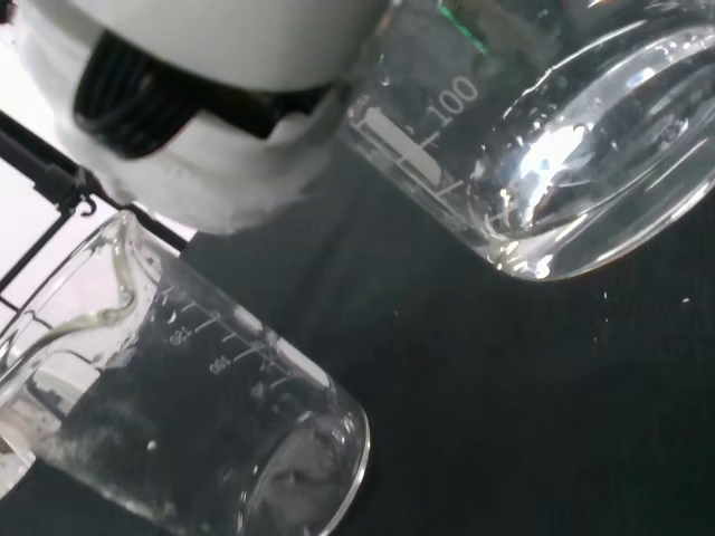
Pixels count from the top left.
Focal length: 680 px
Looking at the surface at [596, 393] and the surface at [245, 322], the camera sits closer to the surface at [596, 393].
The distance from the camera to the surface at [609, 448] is 0.148 m.
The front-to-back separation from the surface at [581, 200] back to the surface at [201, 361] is 0.031 m.
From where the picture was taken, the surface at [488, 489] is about 0.164 m away.
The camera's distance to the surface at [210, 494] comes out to 0.179 m.
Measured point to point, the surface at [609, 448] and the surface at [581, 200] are 0.054 m apart.
